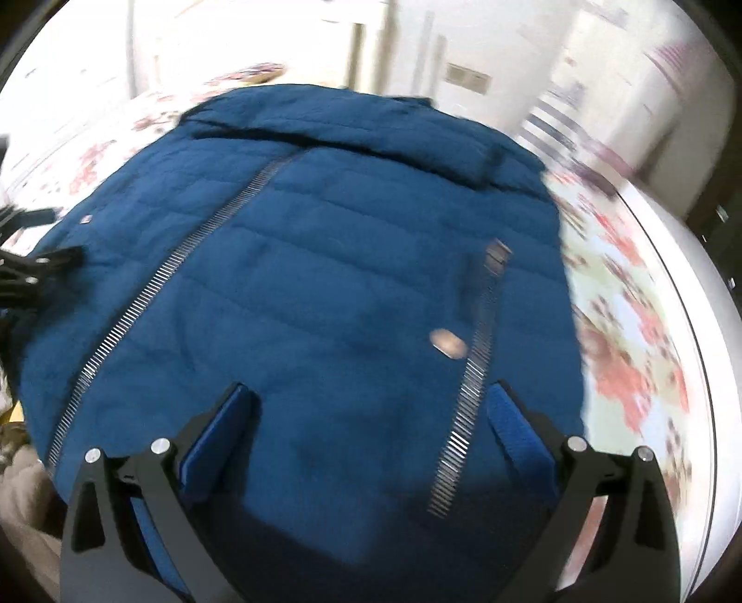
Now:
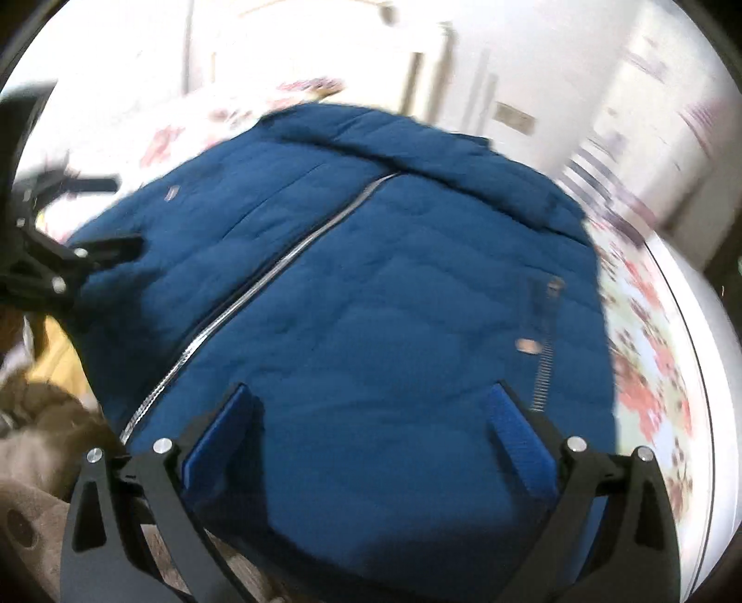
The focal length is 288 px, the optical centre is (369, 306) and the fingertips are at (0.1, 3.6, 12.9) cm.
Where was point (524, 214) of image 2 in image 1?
[460, 173]
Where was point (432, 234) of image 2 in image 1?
[333, 214]
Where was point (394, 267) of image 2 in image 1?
[277, 264]
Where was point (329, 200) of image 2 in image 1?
[224, 194]
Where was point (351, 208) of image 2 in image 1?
[243, 199]
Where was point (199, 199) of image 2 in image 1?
[106, 219]
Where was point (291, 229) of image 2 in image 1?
[178, 237]
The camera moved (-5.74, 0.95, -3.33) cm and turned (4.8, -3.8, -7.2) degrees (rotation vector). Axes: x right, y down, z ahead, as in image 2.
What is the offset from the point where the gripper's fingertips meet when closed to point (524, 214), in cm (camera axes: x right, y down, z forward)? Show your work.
Same point in image 1: (460, 173)
Lens distortion: too large to triangulate
Estimated depth ≈ 26.5 cm
Right of the camera ≈ 16.6 cm
Down from the camera ≈ -9.8 cm
From the fingertips = (right, down, depth) - fingertips = (16.6, -9.8, 26.5) - (0.1, 3.6, 12.9) = (16.5, -13.4, 13.6) cm
Between the fingers? no
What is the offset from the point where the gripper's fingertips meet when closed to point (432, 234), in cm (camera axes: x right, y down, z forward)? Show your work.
Same point in image 1: (333, 214)
Lens distortion: small
With the camera's turn undone = (333, 214) rotated by (-4.8, 3.8, 7.2) degrees = (363, 238)
Disparity in x = 363 - 432 = -69 px
Pixels from centre = 363 - 369 = -6 px
Depth = (focal length · move right - pixels from centre · move ahead) / disparity = (288 · (-5.74) - (-6) · (-3.33)) / (-69) = (-1653.12 - 19.98) / (-69) = -1673.1 / (-69) = 24.2 cm
Right of the camera ≈ 5.5 cm
Down from the camera ≈ -6.2 cm
From the fingertips = (right, down, depth) - fingertips = (5.5, -6.2, 24.2) - (0.1, 3.6, 12.9) = (5.4, -9.8, 11.3) cm
Between the fingers? no
